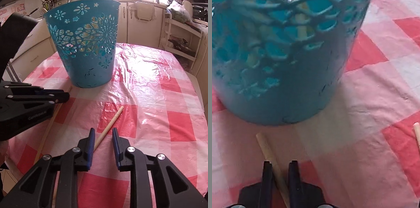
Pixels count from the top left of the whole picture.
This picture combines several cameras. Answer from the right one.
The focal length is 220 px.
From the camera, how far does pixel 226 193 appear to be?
11.4 centimetres

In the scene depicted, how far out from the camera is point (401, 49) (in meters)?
0.209

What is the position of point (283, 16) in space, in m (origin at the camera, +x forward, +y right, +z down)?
(0.069, -0.010, -0.030)

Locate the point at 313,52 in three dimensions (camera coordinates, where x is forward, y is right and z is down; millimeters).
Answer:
(91, 0, -22)

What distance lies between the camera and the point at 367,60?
0.192 meters

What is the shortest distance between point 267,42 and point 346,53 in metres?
0.051

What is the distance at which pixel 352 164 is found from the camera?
5.33 inches

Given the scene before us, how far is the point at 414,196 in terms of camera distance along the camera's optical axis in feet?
0.412

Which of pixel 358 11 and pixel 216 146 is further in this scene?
pixel 216 146

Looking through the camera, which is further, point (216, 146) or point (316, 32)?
point (216, 146)

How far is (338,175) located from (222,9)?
0.365ft

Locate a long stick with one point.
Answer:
[275, 167]

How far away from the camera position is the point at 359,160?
0.450 feet

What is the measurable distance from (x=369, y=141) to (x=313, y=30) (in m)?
0.093

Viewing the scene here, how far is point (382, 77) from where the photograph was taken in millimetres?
182

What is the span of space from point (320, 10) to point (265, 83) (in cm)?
4.7

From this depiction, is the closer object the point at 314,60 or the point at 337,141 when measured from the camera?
the point at 314,60

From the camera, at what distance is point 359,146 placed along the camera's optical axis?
0.143 metres
